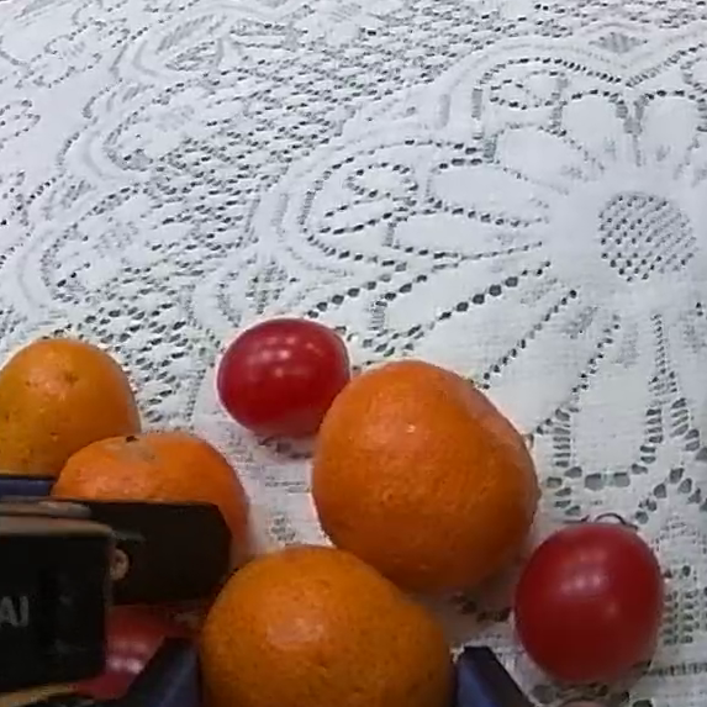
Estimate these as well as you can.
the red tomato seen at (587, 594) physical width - 2.8 cm
